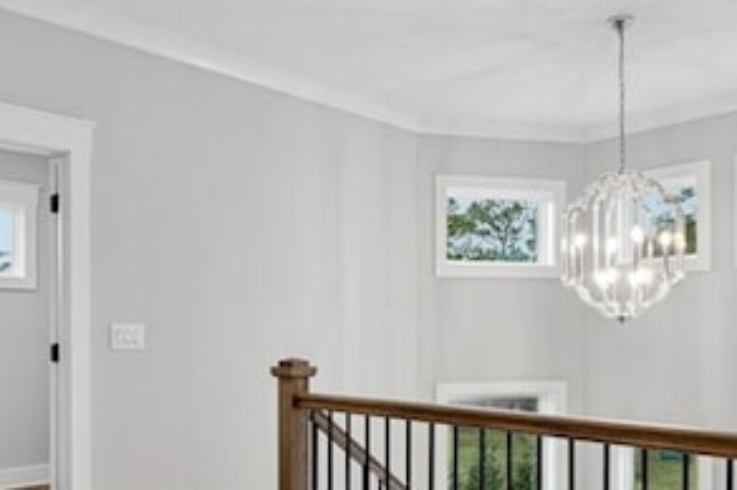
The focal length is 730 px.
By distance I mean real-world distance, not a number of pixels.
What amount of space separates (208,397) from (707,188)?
3754 mm

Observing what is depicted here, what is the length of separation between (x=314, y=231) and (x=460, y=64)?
1.31 metres

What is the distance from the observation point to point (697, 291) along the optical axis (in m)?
5.25

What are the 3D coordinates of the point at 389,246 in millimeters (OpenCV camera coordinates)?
(145, 29, 5164)

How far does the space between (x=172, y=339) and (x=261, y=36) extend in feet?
5.36

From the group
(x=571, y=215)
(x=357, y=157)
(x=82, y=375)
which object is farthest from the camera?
(x=357, y=157)

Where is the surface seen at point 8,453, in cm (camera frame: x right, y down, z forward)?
(-265, 154, 521)

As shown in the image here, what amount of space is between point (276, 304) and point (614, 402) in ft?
9.38

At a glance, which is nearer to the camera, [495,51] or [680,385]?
[495,51]

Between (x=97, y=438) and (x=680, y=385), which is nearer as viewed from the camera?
(x=97, y=438)

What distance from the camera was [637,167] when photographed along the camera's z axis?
18.7 feet

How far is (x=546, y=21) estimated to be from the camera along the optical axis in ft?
12.6

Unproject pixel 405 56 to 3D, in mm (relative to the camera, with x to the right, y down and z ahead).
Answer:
(200, -1031, 4296)

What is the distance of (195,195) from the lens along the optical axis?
3.98m

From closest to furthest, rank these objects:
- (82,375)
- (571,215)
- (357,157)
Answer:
(82,375) → (571,215) → (357,157)

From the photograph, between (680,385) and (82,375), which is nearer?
(82,375)

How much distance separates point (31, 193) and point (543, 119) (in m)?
3.88

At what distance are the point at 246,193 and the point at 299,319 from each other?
828 millimetres

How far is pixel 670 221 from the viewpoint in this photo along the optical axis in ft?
13.6

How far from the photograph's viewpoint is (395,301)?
5149 mm

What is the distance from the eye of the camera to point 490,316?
5624mm

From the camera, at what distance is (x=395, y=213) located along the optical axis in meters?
5.23

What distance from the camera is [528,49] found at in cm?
421
